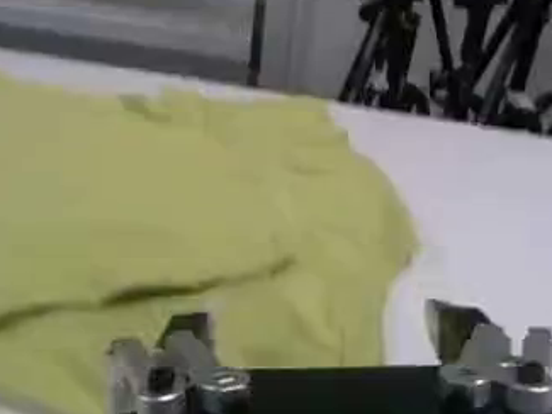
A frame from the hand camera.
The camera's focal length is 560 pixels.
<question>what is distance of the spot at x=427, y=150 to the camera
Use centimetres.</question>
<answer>47.2 cm</answer>
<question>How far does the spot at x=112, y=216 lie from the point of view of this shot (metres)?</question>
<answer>0.330 m</answer>
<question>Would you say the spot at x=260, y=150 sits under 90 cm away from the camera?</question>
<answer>yes</answer>
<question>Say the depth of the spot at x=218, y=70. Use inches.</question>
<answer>54.7 in</answer>
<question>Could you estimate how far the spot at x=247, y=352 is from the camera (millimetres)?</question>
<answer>241 mm</answer>
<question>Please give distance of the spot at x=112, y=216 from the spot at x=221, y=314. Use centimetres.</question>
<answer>10.6 cm</answer>
